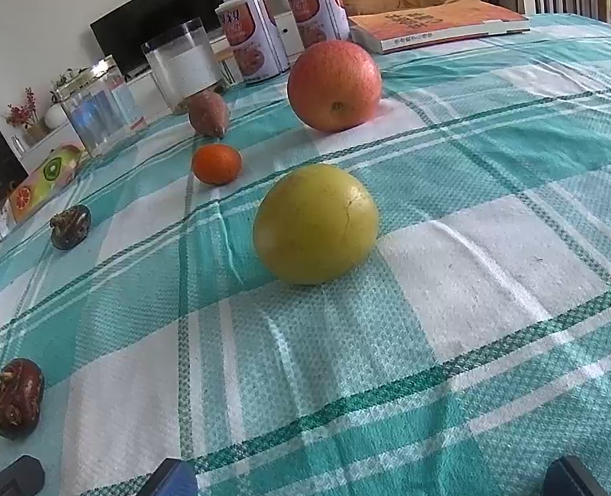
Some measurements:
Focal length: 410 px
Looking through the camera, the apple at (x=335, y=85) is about 26.4 cm away.
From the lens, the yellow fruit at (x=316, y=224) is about 15.6 cm away.
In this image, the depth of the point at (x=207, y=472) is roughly 12.6 cm.
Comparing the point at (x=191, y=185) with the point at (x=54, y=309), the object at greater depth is the point at (x=191, y=185).
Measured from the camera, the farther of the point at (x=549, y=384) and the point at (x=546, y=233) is the point at (x=546, y=233).
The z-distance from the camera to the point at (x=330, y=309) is 16.5 cm.
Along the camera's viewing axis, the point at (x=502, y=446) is 10.0 cm out.
